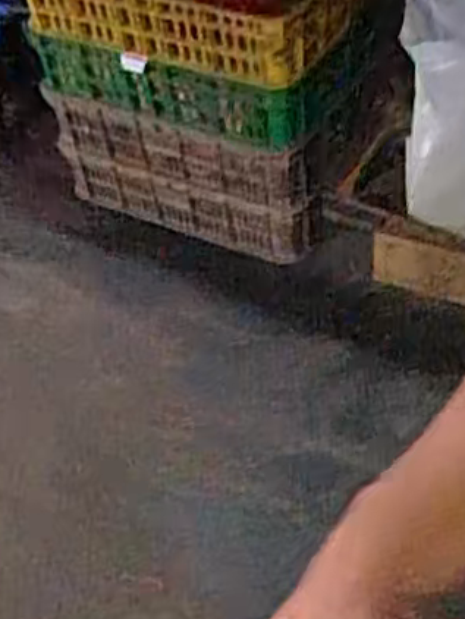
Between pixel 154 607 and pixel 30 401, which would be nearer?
pixel 154 607

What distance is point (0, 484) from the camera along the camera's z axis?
59.84 inches

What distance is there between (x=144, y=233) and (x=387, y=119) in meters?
0.588

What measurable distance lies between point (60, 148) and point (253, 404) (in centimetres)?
69.8

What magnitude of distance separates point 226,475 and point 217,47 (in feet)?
2.413

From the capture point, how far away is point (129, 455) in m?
1.606

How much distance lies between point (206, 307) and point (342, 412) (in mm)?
370

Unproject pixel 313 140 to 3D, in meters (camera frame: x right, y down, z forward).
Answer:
(0.154, -0.318, 1.732)

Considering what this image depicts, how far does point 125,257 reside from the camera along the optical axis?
1969 millimetres

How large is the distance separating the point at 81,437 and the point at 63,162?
640mm

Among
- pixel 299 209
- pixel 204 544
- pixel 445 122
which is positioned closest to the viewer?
pixel 445 122

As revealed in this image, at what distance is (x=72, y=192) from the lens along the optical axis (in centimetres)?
199.7

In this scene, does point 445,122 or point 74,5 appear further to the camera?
point 74,5

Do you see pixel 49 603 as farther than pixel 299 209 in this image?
No

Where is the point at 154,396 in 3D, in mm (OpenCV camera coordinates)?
(-141, 160, 1663)

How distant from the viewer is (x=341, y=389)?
163.2 centimetres

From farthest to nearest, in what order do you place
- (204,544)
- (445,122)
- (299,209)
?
(299,209) > (204,544) > (445,122)

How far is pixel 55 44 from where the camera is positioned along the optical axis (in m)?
1.803

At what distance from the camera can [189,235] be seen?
1.999 meters

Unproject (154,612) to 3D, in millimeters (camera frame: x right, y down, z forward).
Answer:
(-124, 483, 1429)

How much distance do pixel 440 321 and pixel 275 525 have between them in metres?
0.477

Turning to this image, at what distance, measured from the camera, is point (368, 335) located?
1.661m

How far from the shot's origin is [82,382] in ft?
5.575
